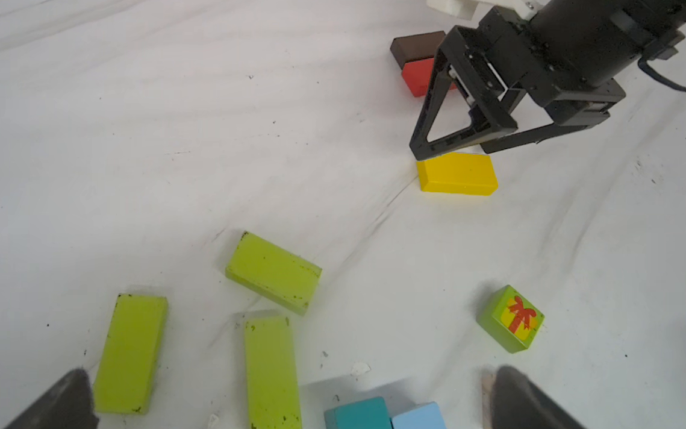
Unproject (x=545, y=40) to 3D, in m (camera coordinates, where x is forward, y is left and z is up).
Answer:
(0.250, -0.120, 0.099)

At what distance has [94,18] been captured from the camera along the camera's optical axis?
0.345 metres

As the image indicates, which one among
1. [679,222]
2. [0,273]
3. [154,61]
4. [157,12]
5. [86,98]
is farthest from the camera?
[679,222]

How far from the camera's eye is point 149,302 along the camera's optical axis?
0.816 feet

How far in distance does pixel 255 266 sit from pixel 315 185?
0.084m

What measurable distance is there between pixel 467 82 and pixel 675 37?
102mm

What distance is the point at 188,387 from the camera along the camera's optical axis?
0.251 metres

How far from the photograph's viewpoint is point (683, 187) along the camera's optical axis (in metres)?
0.419

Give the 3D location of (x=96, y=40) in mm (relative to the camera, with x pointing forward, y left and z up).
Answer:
(336, 228, 150)

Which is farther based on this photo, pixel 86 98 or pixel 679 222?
pixel 679 222

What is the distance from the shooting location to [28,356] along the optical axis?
23.4 centimetres

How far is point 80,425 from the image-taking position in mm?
89

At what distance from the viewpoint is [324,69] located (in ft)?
1.255

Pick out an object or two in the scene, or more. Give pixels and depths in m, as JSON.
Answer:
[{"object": "brown block", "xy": [418, 46], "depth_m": 0.403}]

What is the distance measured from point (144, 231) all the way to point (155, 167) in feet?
0.164

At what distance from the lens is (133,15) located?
0.357 metres

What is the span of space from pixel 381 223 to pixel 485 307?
92 mm
